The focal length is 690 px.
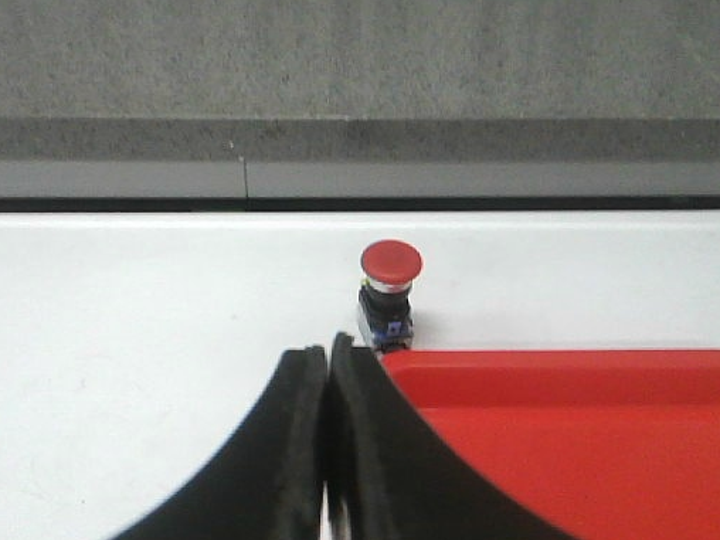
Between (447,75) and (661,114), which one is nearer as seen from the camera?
(661,114)

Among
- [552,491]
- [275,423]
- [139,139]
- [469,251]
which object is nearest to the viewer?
[275,423]

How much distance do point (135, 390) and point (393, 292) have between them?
17.6 centimetres

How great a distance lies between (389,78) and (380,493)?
0.513 meters

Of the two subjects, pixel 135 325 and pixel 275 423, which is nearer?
pixel 275 423

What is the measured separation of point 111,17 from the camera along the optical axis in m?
0.610

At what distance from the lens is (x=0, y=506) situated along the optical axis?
0.386 m

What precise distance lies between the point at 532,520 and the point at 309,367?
0.052 meters

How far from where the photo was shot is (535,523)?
2.77 inches

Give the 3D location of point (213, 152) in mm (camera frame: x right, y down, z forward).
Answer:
(-113, -90, 526)

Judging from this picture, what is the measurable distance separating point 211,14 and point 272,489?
23.23 inches

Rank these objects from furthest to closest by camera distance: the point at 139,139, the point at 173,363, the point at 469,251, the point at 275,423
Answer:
the point at 469,251
the point at 139,139
the point at 173,363
the point at 275,423

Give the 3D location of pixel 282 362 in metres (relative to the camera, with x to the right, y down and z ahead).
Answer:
(-0.013, 0.016, 0.118)

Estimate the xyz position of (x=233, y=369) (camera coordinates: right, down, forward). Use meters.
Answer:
(-0.084, 0.065, 0.459)

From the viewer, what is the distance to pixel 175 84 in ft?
1.770

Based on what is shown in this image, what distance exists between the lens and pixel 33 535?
1.234 feet

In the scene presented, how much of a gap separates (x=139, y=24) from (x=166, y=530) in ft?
2.048

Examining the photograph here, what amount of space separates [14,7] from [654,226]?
60.0 cm

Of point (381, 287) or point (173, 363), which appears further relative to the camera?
point (173, 363)

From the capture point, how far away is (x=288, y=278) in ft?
1.713

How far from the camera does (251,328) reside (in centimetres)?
48.5

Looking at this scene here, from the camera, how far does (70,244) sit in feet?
1.771

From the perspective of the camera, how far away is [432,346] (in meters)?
0.479
